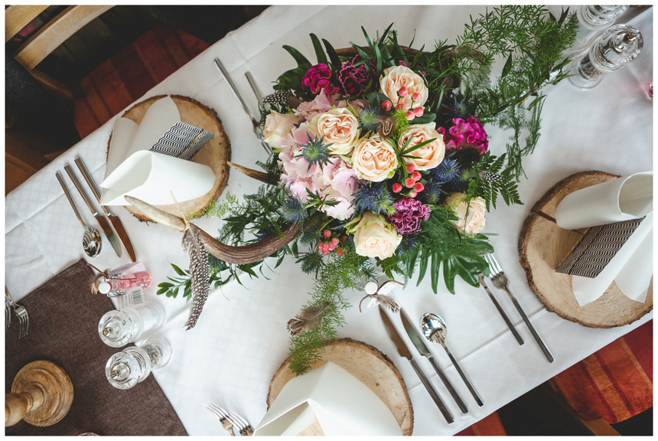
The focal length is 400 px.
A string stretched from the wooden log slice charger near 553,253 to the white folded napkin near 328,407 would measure 509 millimeters.
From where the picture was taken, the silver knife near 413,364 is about 792 millimeters away.
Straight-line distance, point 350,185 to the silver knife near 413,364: 427 millimeters.
